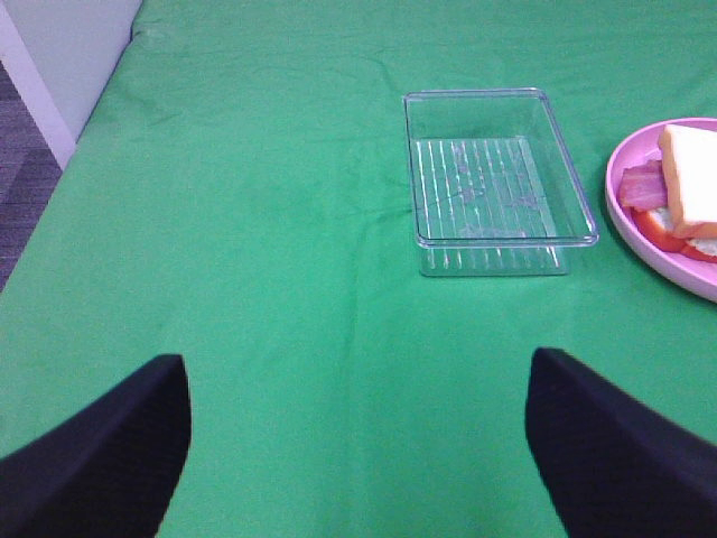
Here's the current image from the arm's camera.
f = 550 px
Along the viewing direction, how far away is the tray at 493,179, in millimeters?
515 mm
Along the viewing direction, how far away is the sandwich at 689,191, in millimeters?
427 mm
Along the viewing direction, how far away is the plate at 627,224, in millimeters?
437 mm
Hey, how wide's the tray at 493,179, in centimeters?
14.0 cm
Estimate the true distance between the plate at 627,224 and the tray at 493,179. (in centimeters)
12.4 cm
